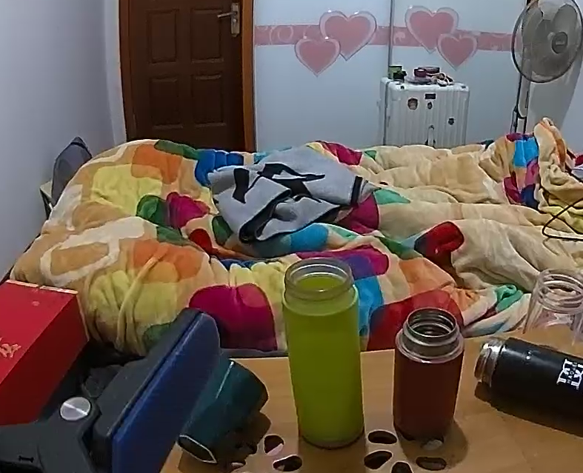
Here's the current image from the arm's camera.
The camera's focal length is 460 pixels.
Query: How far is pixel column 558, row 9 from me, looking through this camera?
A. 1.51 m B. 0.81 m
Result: A.
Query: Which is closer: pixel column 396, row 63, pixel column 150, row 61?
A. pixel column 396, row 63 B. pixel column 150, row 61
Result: A.
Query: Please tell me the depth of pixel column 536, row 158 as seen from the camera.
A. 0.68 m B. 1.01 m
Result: B.
